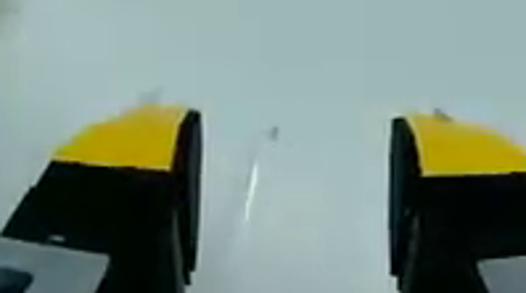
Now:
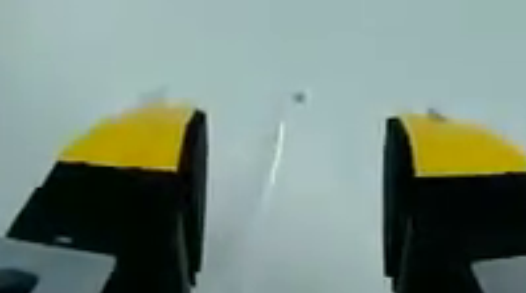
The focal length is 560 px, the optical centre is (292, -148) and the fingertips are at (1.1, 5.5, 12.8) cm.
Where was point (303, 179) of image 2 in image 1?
[281, 212]
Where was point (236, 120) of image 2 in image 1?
[225, 134]
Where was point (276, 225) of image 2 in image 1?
[254, 254]
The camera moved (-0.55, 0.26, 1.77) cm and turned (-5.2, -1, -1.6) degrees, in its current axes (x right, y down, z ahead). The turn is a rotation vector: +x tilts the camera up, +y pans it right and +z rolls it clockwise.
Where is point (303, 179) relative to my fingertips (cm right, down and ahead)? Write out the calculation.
In image 1: (281, 212)
Lens distortion: too large to triangulate
Depth by eye ≈ 15.9 cm
Right of the camera ≈ 0.4 cm
Down from the camera ≈ 10.6 cm
From the fingertips = (right, down, depth) - fingertips = (0.4, 10.6, 15.9) - (1.1, 5.5, 12.8) = (-0.7, 5.1, 3.1) cm
Is that point where the fingertips would close? no
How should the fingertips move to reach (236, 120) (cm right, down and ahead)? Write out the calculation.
In image 1: (225, 134)
Lens distortion: too large to triangulate
Depth by eye ≈ 17.3 cm
Right of the camera ≈ -1.9 cm
Down from the camera ≈ 9.1 cm
From the fingertips = (right, down, depth) - fingertips = (-1.9, 9.1, 17.3) - (1.1, 5.5, 12.8) = (-3.0, 3.6, 4.5) cm
Is that point where the fingertips would close? no
